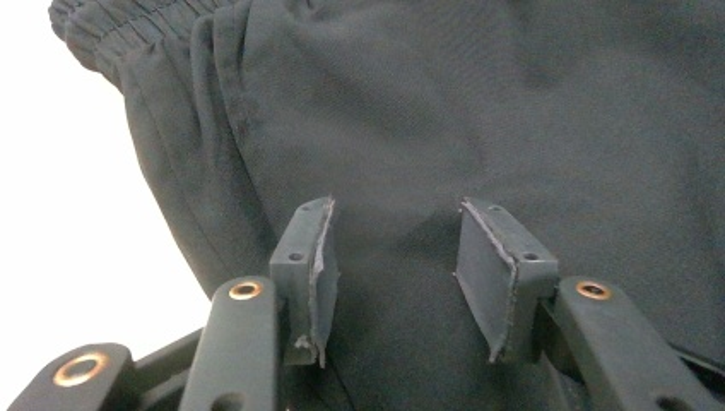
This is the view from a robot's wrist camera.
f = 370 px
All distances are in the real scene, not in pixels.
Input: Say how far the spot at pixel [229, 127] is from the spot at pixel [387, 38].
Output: approximately 75 mm
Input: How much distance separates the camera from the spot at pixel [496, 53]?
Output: approximately 151 mm
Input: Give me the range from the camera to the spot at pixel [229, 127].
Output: approximately 135 mm
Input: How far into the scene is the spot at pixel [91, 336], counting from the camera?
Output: approximately 115 mm
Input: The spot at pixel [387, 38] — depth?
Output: approximately 155 mm
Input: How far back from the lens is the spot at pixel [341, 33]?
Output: approximately 153 mm
